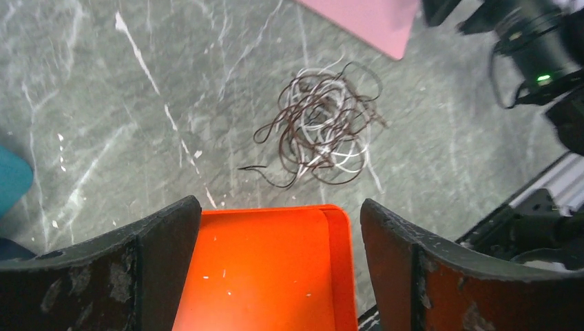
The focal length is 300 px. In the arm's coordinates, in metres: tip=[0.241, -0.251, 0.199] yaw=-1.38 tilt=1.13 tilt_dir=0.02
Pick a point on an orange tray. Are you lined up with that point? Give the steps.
Orange tray: pixel (270, 283)
Where the gripper would land if it went straight down: (228, 217)
Gap right in the image ≈ 0.049 m
Gap up in the image ≈ -0.069 m
Image right, in the arm's axes = (cos(yaw), sin(yaw)) = (cos(-1.38), sin(-1.38)) = (0.190, -0.982)
Image up, in the arm's axes = (-sin(yaw), cos(yaw)) = (0.982, 0.190)
Move = gap right × image right + gap up × image up = 0.049 × (0.190, -0.982) + (-0.069) × (0.982, 0.190) = (-0.058, -0.061) m
New position = tip + move = (0.241, -0.251) + (-0.058, -0.061) = (0.183, -0.312) m
Length of the move = √((-0.058)² + (-0.061)²) = 0.084 m
Lined up (within 0.02 m)? 0.084 ≥ 0.02, so no
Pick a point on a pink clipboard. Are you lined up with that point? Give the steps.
Pink clipboard: pixel (378, 20)
Where the gripper would land if it went straight down: (228, 217)
Gap right in the image ≈ 0.198 m
Gap up in the image ≈ 0.287 m
Image right, in the arm's axes = (cos(yaw), sin(yaw)) = (cos(-1.38), sin(-1.38)) = (0.190, -0.982)
Image up, in the arm's axes = (-sin(yaw), cos(yaw)) = (0.982, 0.190)
Move = gap right × image right + gap up × image up = 0.198 × (0.190, -0.982) + 0.287 × (0.982, 0.190) = (0.319, -0.140) m
New position = tip + move = (0.241, -0.251) + (0.319, -0.140) = (0.560, -0.391) m
Length of the move = √(0.319² + (-0.140)²) = 0.348 m
Lined up (within 0.02 m)? 0.348 ≥ 0.02, so no
